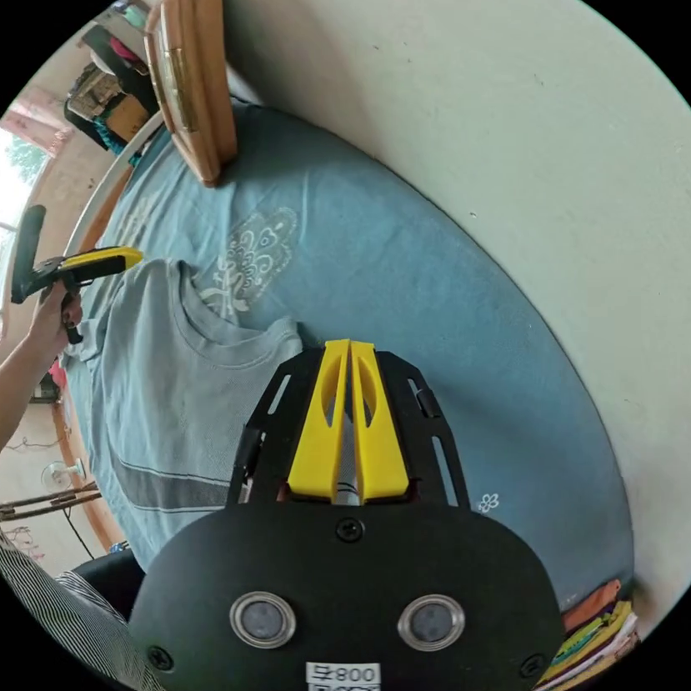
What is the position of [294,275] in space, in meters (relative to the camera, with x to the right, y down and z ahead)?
(-0.060, -0.083, 0.264)

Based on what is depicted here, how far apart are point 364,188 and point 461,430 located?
0.294 metres

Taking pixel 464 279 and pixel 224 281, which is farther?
pixel 224 281

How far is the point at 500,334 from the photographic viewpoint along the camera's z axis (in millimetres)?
200

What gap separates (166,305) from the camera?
0.315 m

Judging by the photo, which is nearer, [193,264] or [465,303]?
[465,303]

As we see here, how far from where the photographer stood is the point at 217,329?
28.6 centimetres

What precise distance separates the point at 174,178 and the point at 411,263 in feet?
1.842

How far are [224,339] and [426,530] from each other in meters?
0.300

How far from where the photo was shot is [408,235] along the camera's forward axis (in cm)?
23.0

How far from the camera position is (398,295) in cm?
23.0

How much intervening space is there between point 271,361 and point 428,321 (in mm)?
171

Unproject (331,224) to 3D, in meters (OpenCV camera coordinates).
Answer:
(-0.017, -0.144, 0.255)

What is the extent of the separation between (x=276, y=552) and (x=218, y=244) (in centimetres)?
37.4

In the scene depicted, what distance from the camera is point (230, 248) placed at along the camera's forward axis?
292mm

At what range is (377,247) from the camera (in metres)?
0.239

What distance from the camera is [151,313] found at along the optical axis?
1.055 ft

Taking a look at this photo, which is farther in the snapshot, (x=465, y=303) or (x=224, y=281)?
(x=224, y=281)

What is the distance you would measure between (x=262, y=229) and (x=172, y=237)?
0.229 meters

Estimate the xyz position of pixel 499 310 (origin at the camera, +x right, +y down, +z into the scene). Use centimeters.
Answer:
(15.5, -3.6, 20.2)

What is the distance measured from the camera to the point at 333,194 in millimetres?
257
